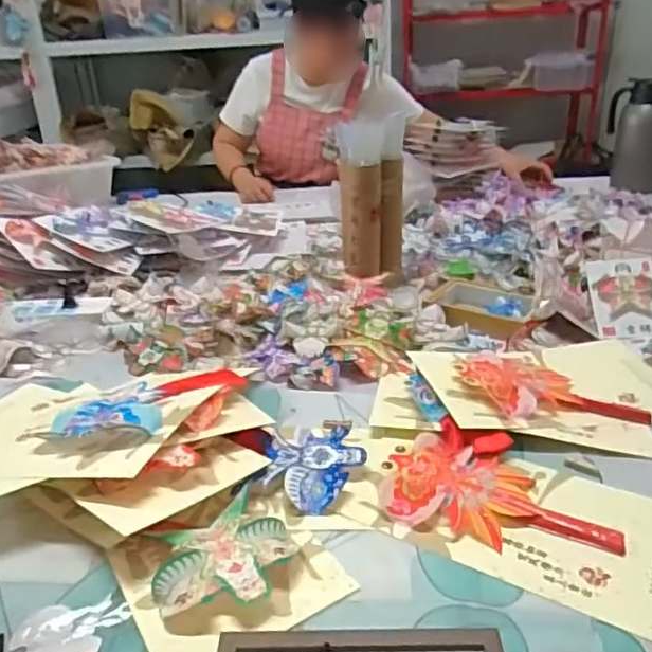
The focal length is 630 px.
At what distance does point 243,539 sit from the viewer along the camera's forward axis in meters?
0.58

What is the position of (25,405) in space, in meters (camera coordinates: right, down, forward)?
(-0.404, 0.108, 0.845)

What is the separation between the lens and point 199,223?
1.29 metres

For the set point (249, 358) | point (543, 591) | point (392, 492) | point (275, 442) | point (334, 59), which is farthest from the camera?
point (334, 59)

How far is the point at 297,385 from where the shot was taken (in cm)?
86.4

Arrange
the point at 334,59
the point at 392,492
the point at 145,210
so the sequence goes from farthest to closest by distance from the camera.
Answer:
the point at 334,59
the point at 145,210
the point at 392,492

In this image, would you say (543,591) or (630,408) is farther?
(630,408)

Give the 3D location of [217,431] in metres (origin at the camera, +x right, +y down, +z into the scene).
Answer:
(-0.120, 0.117, 0.695)

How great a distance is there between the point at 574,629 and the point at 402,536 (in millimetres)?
165

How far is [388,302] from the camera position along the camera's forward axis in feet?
3.39

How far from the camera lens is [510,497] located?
619mm

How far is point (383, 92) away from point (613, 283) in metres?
1.12

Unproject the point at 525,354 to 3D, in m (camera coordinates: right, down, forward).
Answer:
(0.280, 0.039, 0.883)

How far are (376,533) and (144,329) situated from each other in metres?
0.57

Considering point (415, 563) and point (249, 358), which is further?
point (249, 358)

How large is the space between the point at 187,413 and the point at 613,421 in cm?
49.6

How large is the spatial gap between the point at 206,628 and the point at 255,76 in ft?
5.65

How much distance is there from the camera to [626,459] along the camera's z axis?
69.0 cm

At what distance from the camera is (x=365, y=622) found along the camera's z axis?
515 millimetres

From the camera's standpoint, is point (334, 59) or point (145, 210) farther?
point (334, 59)

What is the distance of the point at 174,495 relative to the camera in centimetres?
61.0

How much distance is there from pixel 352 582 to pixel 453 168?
1.34m

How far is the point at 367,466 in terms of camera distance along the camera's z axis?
691 millimetres
